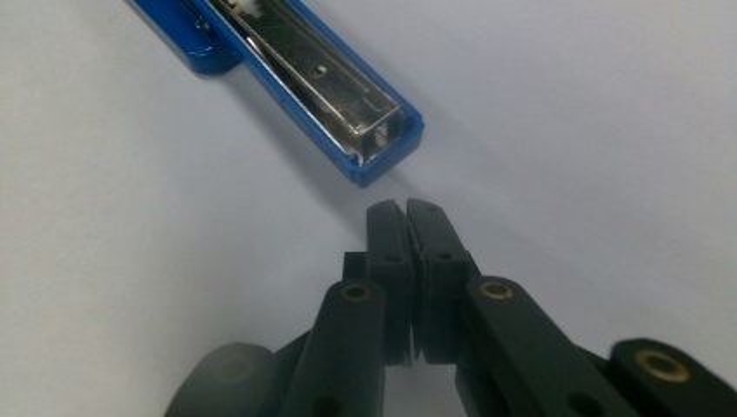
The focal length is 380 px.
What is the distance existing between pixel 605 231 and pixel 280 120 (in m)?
0.120

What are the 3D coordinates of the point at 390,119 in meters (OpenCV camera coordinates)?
(0.006, -0.023, 0.100)

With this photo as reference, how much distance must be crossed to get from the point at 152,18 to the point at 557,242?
172 mm

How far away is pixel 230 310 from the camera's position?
11.9cm

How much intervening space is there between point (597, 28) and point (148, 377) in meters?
0.205

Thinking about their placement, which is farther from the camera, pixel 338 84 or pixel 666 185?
pixel 666 185

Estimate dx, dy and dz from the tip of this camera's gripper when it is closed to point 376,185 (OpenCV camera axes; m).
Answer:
(-0.006, -0.015, 0.019)

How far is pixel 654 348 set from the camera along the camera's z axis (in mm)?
58

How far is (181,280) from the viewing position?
123mm

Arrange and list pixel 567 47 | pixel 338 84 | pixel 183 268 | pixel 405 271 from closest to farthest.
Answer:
1. pixel 405 271
2. pixel 338 84
3. pixel 183 268
4. pixel 567 47

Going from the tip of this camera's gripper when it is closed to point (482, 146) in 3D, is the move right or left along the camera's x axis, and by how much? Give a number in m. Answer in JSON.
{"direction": "right", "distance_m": 0.032}

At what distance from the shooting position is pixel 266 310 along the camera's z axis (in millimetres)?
119

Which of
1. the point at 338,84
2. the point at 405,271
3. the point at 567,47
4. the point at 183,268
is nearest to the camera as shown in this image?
the point at 405,271

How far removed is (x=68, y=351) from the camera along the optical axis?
11.7cm

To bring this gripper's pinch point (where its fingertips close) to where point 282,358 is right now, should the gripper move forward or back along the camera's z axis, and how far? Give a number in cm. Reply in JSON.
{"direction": "back", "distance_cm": 5.4}

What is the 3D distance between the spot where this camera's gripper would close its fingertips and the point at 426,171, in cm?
3.1

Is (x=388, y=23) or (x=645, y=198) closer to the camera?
(x=645, y=198)

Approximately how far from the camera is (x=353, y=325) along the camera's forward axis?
0.061 m

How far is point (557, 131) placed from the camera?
13.7 centimetres

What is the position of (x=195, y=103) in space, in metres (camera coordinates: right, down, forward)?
(-0.066, -0.040, 0.144)

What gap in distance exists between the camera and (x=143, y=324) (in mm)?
119

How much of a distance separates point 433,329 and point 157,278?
9.4 cm

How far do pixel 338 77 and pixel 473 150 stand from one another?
58mm

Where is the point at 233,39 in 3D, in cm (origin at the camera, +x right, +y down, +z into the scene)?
(-4.2, -5.3, 11.7)

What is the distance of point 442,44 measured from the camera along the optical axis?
0.151 metres

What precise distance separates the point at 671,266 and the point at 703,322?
0.058 feet

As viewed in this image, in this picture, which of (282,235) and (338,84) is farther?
(282,235)
